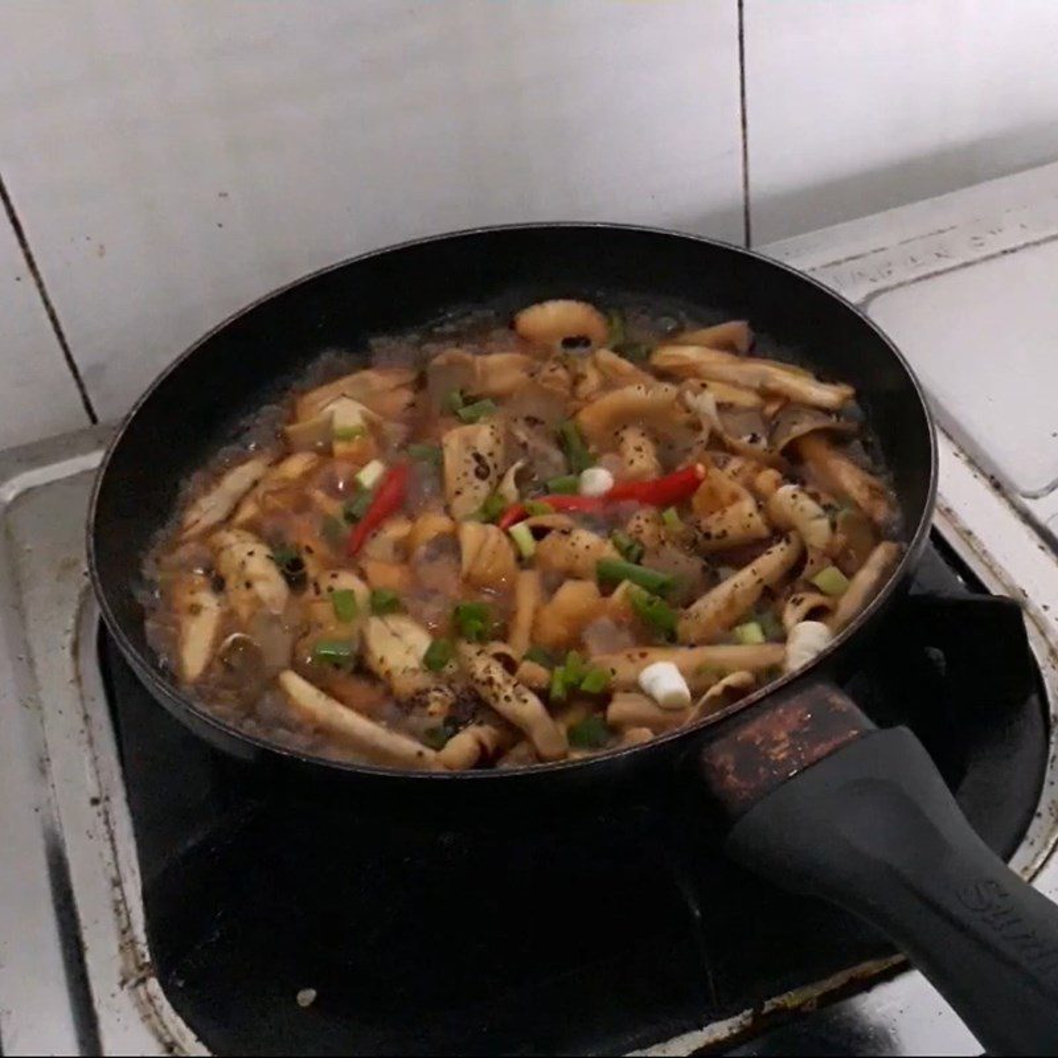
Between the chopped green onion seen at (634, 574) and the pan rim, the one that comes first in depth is the pan rim.
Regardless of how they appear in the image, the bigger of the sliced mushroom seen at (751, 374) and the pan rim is the pan rim.
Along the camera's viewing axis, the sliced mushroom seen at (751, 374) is 62 centimeters out.
